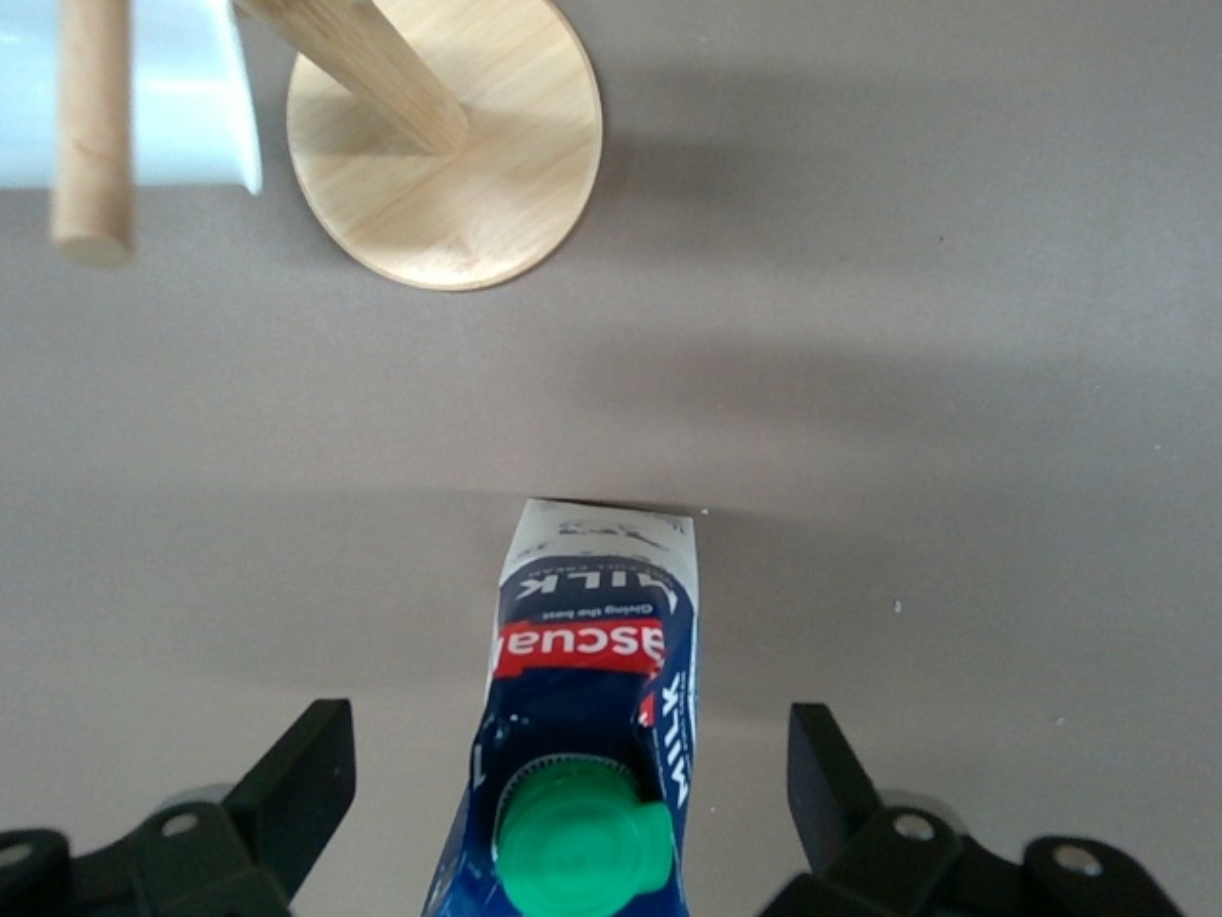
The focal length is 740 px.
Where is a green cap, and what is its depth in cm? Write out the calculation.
Position in the image: (573, 854)
Edges: (493, 835), (673, 835)
Size in pixels = 673 - 493 = 180 px
Actual size ≈ 3.6 cm
Distance from the camera = focal length × actual size / size in pixels = 740 × 3.6 / 180 = 14.8 cm
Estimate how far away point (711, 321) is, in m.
0.315
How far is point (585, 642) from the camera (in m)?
0.170
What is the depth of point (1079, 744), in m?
0.352
